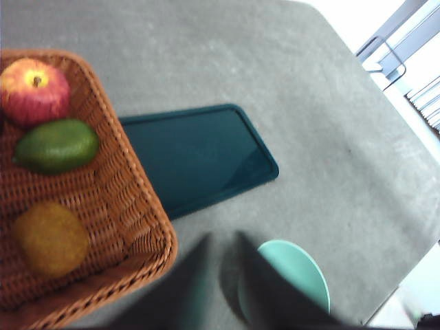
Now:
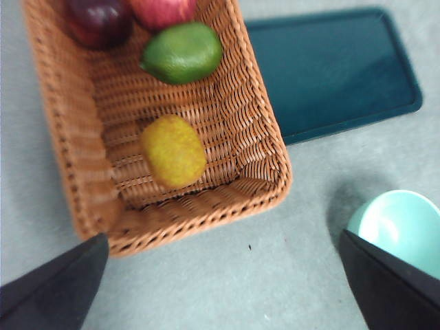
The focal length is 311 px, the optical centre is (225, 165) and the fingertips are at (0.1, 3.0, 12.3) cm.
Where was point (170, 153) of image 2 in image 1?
[47, 238]
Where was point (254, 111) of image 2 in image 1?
[134, 190]
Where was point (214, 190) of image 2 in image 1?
[101, 273]
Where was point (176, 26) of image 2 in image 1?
[49, 122]
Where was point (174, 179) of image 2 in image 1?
[52, 265]
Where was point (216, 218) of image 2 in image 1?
[102, 297]
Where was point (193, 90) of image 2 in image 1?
[72, 179]
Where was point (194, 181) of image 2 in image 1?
[76, 265]
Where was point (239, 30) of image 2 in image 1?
[113, 123]
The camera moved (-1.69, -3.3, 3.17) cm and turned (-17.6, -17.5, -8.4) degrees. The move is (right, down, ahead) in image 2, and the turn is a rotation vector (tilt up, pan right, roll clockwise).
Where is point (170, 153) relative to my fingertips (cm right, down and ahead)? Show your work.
Match in image 1: (47, 238)
Lens distortion: small
Corrected for the turn = (47, 238) rotated by (17.6, 17.5, 8.4) degrees = (158, 121)
Parallax in y = 121 − 153 = -32 px
Pixels from centre = 121 − 165 = -44 px
Depth = (focal length × move down − pixels from centre × move ahead) / parallax = (311 × (-3.3) − (-44) × 3.17) / (-32) = (-1026.3 − (-139.48)) / (-32) = -886.82 / (-32) = 27.7 cm
Right of the camera = (x − centre x) × depth / focal length = (170 − 225) × 27.7 / 311 = -4.9 cm
Down from the camera = (y − centre y) × depth / focal length = (153 − 165) × 27.7 / 311 = -1.1 cm
Offset = (right, down, depth) − fingertips = (-4.9, -1.1, 27.7) − (0.1, 3.0, 12.3) = (-5.0, -4.1, 15.4) cm
Would closing now pinch that exact spot? no
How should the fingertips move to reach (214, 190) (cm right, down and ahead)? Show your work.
Match in image 1: (101, 273)
Lens distortion: small
Corrected for the turn = (101, 273) rotated by (17.6, 17.5, 8.4) degrees = (200, 159)
Parallax in y = 159 − 190 = -31 px
Pixels from centre = 159 − 165 = -6 px
Depth = (focal length × move down − pixels from centre × move ahead) / parallax = (311 × (-3.3) − (-6) × 3.17) / (-31) = (-1026.3 − (-19.02)) / (-31) = -1007.28 / (-31) = 32.5 cm
Right of the camera = (x − centre x) × depth / focal length = (214 − 225) × 32.5 / 311 = -1.1 cm
Down from the camera = (y − centre y) × depth / focal length = (190 − 165) × 32.5 / 311 = 2.6 cm
Offset = (right, down, depth) − fingertips = (-1.1, 2.6, 32.5) − (0.1, 3.0, 12.3) = (-1.2, -0.4, 20.2) cm
Would closing now pinch that exact spot? no
